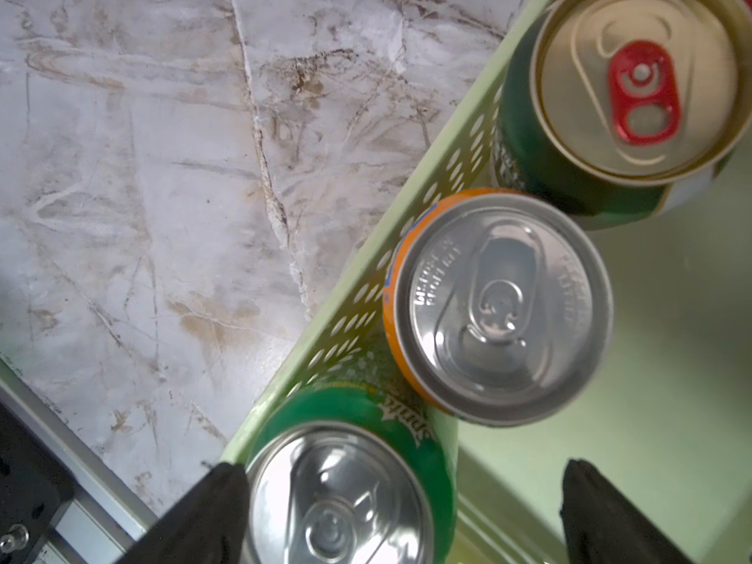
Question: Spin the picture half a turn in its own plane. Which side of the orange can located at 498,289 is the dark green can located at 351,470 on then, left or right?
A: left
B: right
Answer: B

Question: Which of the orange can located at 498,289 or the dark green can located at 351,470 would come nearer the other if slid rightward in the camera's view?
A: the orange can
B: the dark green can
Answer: B

